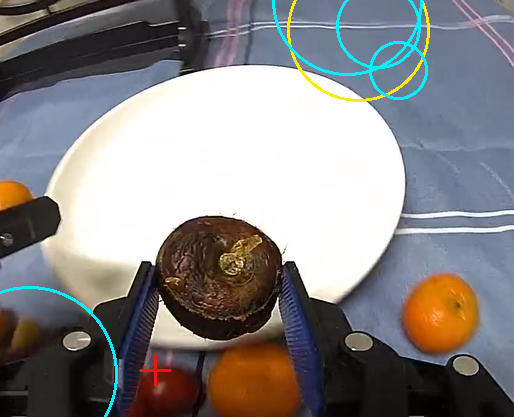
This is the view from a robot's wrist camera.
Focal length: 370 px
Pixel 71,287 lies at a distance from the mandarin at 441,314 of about 204 mm.
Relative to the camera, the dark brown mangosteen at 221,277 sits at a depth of 111 mm.
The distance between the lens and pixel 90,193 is 276 mm.
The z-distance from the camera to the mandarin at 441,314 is 166 mm.
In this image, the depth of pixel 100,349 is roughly 75 mm.
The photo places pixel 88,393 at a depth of 63 mm.
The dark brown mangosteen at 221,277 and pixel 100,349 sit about 45 mm from each other.
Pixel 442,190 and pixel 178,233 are 208 mm apart.
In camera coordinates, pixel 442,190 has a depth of 246 mm.
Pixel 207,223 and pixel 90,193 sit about 195 mm from each other.
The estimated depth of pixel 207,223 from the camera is 122 mm.
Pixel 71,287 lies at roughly 196 mm from the camera.
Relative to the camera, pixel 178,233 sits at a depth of 117 mm.
